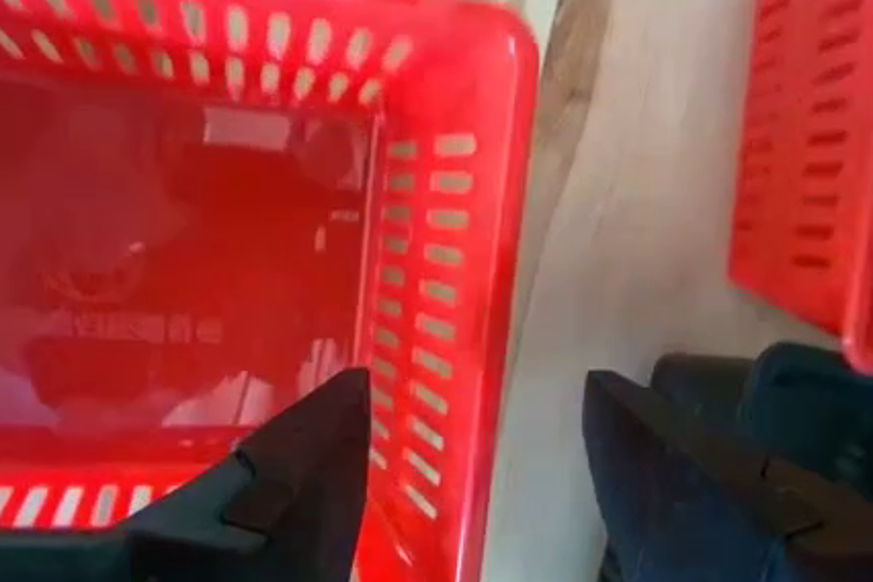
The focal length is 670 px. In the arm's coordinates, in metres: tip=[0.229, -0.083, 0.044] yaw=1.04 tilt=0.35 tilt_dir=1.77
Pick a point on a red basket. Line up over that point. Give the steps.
Red basket: at (148, 154)
Where the gripper would land: (479, 394)
Error right in the picture ≈ -0.059 m
Error up in the picture ≈ 0.044 m
Picture right, in the arm's axes = (cos(yaw), sin(yaw)) = (cos(1.04), sin(1.04)) = (0.506, 0.862)
Picture up, in the arm's axes = (-sin(yaw), cos(yaw)) = (-0.862, 0.506)
Move = error right × picture right + error up × picture up = -0.059 × (0.506, 0.862) + 0.044 × (-0.862, 0.506) = (-0.068, -0.029) m
Target = tip + move = (0.229, -0.083) + (-0.068, -0.029) = (0.161, -0.112) m
Distance to move = √((-0.068)² + (-0.029)²) = 0.074 m
Lined up before the move (within 0.02 m)? 0.074 ≥ 0.02, so no
